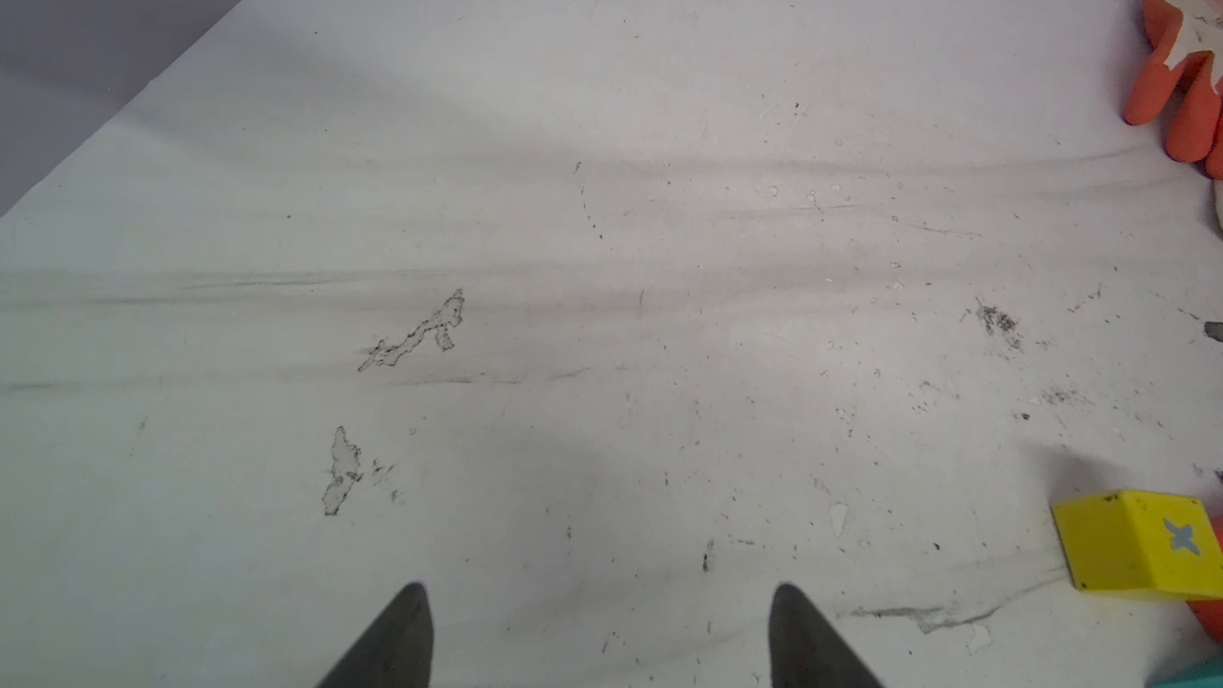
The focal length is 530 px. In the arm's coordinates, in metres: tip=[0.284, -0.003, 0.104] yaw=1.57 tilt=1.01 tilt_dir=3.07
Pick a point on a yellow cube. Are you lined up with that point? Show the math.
Yellow cube: pixel (1140, 539)
Where the gripper would land if lowered straight down: (572, 638)
Error right in the picture ≈ 0.182 m
Error up in the picture ≈ 0.023 m
Picture right, in the arm's axes = (cos(yaw), sin(yaw)) = (cos(1.57), sin(1.57)) = (0.001, 1.000)
Picture up, in the arm's axes = (-sin(yaw), cos(yaw)) = (-1.000, 0.001)
Move = error right × picture right + error up × picture up = 0.182 × (0.001, 1.000) + 0.023 × (-1.000, 0.001) = (-0.023, 0.182) m
Goal = tip + move = (0.284, -0.003) + (-0.023, 0.182) = (0.261, 0.179) m
Length of the move = √((-0.023)² + 0.182²) = 0.183 m
Lined up (within 0.02 m)? 0.183 ≥ 0.02, so no
